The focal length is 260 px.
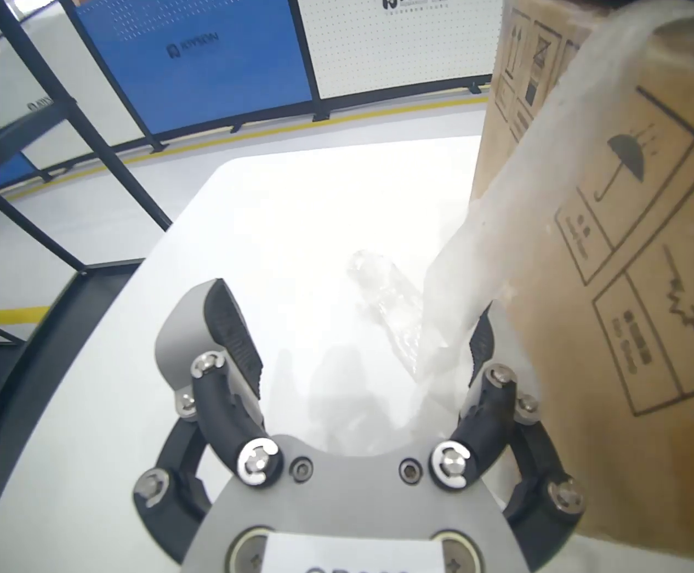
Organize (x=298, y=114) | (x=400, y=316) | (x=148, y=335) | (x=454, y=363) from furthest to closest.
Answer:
(x=298, y=114)
(x=148, y=335)
(x=400, y=316)
(x=454, y=363)

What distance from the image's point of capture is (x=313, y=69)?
5.902 feet

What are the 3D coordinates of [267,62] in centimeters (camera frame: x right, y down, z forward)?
(-55.9, -156.4, 177.3)

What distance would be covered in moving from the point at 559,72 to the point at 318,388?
0.662ft

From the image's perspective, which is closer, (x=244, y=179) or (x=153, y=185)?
(x=244, y=179)

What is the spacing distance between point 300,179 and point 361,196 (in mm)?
101

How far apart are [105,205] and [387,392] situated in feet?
8.030

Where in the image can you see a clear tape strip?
[490, 244]

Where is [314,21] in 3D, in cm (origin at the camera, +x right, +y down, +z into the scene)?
(-21.2, -169.5, 158.2)

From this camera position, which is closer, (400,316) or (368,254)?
(400,316)

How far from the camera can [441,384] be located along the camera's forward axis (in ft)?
0.539

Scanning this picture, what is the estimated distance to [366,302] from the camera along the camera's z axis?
213 mm

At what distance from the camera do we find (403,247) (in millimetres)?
243

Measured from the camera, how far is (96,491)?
159 millimetres

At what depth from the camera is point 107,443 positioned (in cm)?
17.9

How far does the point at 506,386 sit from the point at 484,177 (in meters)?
0.177

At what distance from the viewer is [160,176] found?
1.927m

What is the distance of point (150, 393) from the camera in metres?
0.199
